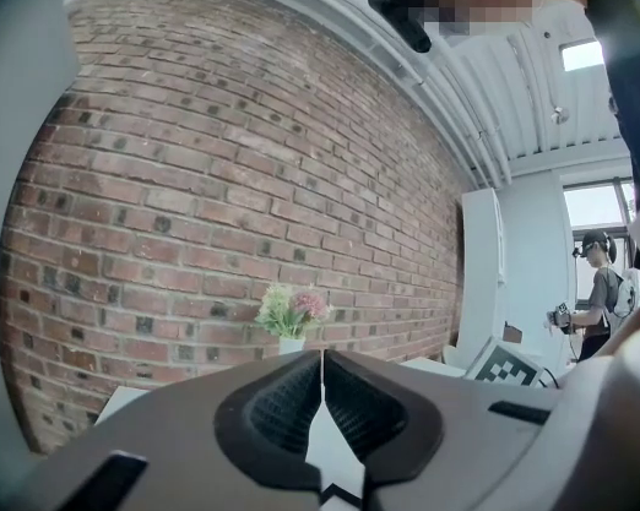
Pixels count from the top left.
### How far is point (464,164) from the brick wall at pixel (238,172)?
265.2 cm

### Which is the more distant of point (304,260) and the brick wall at pixel (238,172)?
point (304,260)

### which one is more distant point (464,164) or point (339,416)
point (464,164)

### From the camera's point of view, is point (364,148) more than 35 cm away? True or false?
true

### I need to know: is point (351,299) over 30 cm from the camera? True or false?
true

### Is distance camera to point (291,368) smaller than 20 cm? True or false?
true

